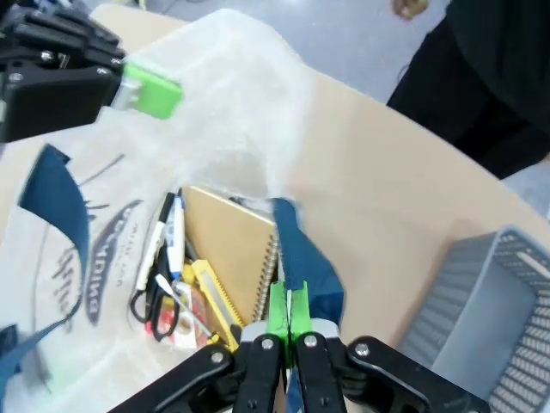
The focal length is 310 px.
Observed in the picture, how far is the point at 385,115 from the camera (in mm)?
374

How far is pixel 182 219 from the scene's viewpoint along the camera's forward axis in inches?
13.36

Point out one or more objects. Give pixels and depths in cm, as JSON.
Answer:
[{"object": "spiral notebook", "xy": [232, 249], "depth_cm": 32.8}]

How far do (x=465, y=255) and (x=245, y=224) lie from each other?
0.235 meters

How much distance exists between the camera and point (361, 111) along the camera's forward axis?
1.254 ft

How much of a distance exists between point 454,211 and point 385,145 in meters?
0.119

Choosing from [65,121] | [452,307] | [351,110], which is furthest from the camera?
[351,110]

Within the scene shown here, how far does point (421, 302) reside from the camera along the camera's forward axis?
0.339 m

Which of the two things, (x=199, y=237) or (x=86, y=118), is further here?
(x=199, y=237)

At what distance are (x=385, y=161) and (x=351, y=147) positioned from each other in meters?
0.046

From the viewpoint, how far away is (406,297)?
34.3 cm

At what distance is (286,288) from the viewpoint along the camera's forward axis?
13.0 centimetres

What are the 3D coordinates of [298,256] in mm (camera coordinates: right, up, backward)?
(9, -20, -139)

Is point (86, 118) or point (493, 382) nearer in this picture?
point (86, 118)

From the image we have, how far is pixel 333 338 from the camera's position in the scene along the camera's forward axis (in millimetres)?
99

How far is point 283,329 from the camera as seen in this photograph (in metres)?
0.108

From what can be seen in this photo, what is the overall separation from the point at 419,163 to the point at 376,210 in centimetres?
8.1

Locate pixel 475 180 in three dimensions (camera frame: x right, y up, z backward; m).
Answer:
(0.247, 0.041, -0.338)
